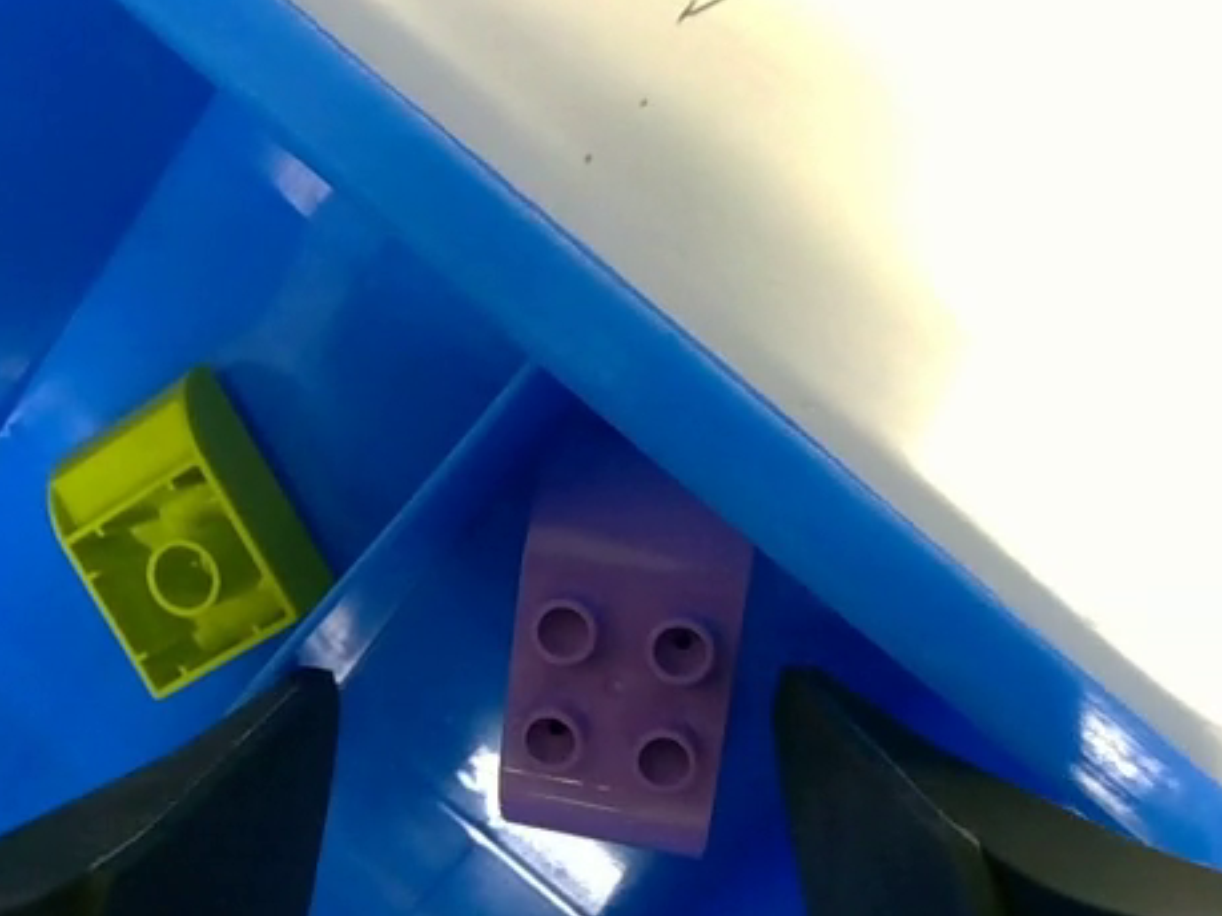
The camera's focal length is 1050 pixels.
Suppose the image were accidentally flipped horizontally. Would the small yellow-green lego @ x=198, y=563 then show up to the left or right of the purple lego @ x=632, y=600?
A. left
B. right
B
Which way do you tap the purple lego @ x=632, y=600, left or right in this view, to close the gap between it and the small yellow-green lego @ x=198, y=563?
A. left
B. right
A
